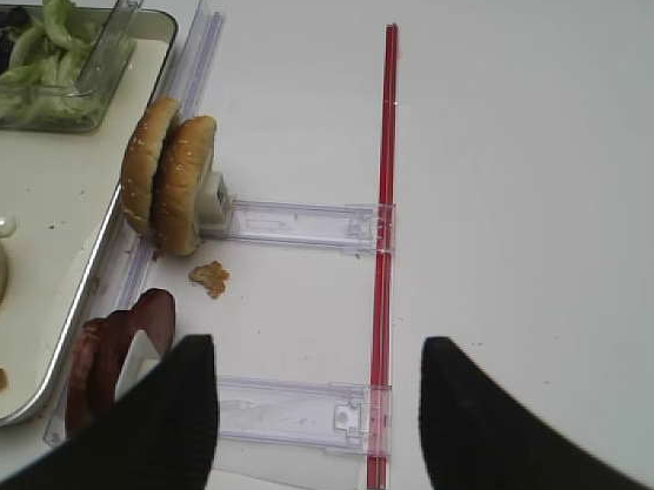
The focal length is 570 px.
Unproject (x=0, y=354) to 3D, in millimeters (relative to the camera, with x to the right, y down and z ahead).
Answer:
(-197, 66, 351)

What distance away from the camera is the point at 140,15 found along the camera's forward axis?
48.8cm

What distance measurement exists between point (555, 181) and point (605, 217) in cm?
4.2

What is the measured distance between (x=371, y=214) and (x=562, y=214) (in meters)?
0.134

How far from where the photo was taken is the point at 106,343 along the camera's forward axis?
0.298m

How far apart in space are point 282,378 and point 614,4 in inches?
18.36

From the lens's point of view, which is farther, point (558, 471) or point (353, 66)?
point (353, 66)

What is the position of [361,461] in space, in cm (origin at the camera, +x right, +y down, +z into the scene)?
(1.9, 11.8, 32.0)

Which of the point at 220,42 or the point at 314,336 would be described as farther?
the point at 220,42

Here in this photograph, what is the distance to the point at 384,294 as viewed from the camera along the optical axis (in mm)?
374

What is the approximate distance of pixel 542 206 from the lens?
41.2 centimetres

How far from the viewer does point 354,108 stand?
1.529 feet

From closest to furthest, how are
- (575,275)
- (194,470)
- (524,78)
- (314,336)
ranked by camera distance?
(194,470), (314,336), (575,275), (524,78)

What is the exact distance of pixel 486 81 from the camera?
48.3 centimetres

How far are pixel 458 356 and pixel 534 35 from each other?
48.6cm

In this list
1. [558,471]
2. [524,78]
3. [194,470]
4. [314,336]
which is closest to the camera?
[558,471]

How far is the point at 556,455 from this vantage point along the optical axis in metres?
0.076

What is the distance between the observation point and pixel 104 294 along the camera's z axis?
37.6 cm

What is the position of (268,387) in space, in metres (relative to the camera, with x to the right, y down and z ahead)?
(-0.034, 0.084, 0.342)

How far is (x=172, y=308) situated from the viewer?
1.130 ft

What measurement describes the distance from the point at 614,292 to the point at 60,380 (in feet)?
1.133

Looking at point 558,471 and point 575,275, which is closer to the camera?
point 558,471

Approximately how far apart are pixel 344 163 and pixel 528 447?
36.7cm
